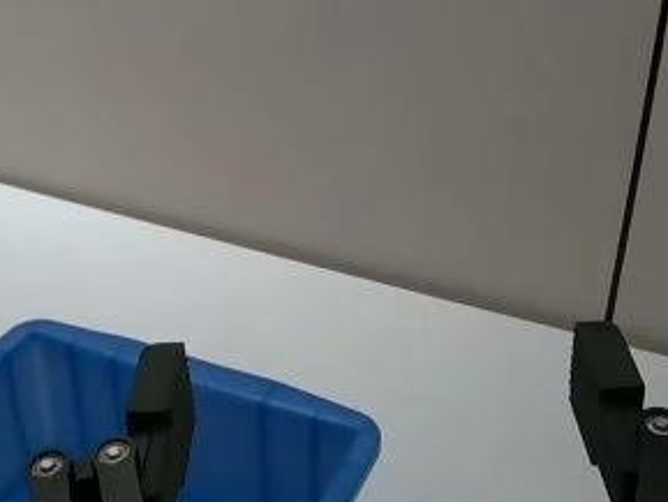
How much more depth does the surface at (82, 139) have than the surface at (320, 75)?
0.099 meters
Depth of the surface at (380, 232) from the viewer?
0.565 meters
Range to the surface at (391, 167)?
0.539 meters
